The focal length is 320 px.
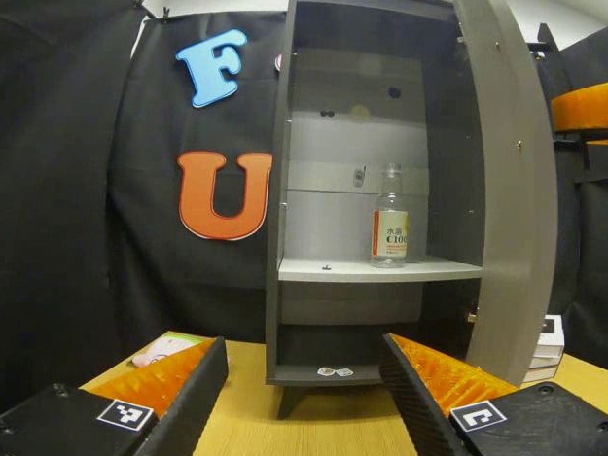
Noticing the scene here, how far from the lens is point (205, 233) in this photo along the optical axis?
2.837 feet

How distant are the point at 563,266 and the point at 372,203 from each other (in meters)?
0.900

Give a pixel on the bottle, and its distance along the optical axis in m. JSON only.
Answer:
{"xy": [389, 216], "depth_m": 0.498}

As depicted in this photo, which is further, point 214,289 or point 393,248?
point 214,289

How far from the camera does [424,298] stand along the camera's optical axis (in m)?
0.665

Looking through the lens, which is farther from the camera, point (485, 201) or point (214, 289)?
point (214, 289)

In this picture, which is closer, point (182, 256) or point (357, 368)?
point (357, 368)

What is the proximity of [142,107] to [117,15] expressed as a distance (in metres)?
0.421

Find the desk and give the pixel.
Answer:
(317, 453)

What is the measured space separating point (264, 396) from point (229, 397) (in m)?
0.071

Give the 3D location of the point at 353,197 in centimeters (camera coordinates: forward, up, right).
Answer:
(70.7, 7.8, 11.4)

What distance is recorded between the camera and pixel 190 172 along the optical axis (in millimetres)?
865

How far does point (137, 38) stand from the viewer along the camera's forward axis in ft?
2.636

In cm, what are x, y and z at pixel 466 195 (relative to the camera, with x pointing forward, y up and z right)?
(52.7, 6.4, 30.6)

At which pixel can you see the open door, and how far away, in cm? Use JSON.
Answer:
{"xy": [511, 173], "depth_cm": 34.2}

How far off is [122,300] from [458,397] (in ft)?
3.392

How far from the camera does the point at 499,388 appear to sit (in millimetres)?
86

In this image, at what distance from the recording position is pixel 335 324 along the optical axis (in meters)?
0.688

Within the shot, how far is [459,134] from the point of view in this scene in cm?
53.2

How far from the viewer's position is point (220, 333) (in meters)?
0.882

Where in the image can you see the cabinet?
[286,173]
